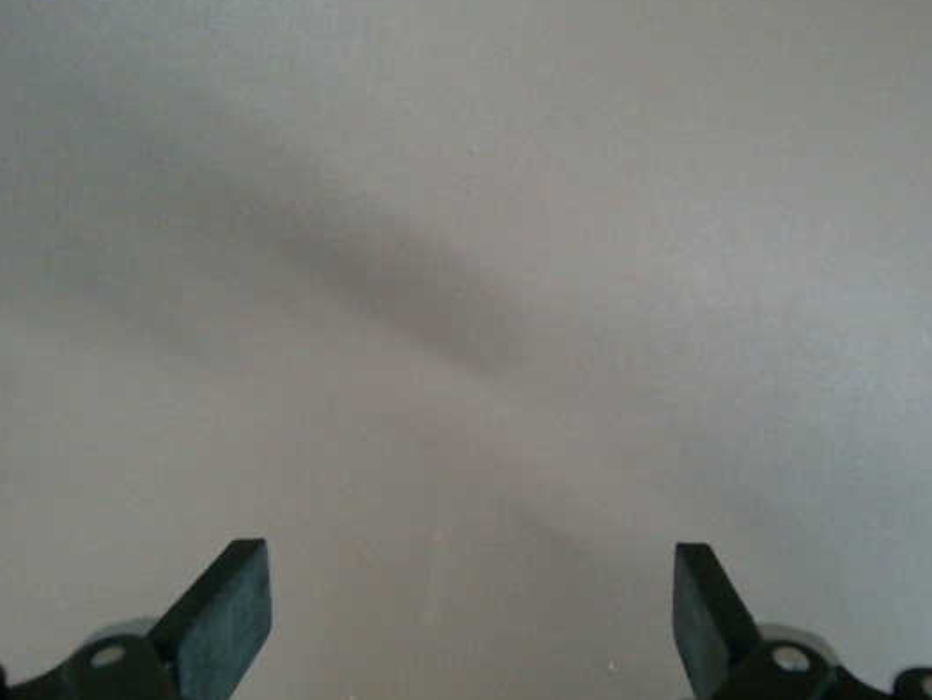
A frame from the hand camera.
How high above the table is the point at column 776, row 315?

0.0 inches.

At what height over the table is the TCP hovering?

4.2 inches.

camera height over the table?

9.9 inches.

